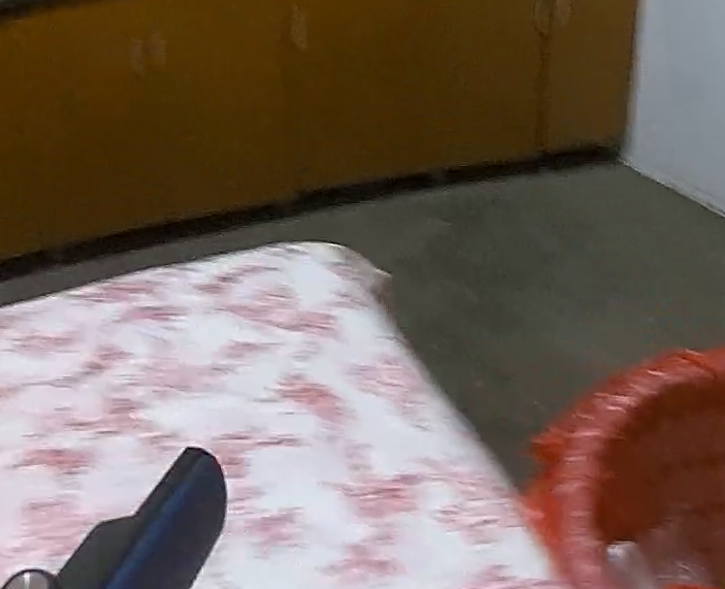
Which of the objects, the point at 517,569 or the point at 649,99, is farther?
the point at 649,99

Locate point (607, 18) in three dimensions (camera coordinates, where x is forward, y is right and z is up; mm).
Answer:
(1800, 763, 903)

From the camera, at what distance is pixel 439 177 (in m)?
2.015

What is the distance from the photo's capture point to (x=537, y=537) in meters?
0.281

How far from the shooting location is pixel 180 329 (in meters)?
0.457

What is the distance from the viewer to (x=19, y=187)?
1.534 meters

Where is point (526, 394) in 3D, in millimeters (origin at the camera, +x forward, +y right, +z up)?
(1124, 297, -185)

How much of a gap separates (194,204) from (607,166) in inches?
55.13

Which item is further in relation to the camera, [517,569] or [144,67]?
[144,67]

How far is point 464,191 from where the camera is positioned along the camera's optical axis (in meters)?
1.945

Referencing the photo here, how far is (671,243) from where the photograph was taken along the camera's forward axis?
1.575 m

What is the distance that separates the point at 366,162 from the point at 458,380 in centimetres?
86.1

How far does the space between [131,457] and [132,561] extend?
283mm

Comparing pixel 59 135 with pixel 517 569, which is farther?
pixel 59 135

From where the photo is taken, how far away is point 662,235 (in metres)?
1.619

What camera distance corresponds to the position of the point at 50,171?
1.544 meters

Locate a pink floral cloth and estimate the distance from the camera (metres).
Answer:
[29,412], 0.383 metres

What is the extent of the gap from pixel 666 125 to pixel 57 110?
183.4 centimetres
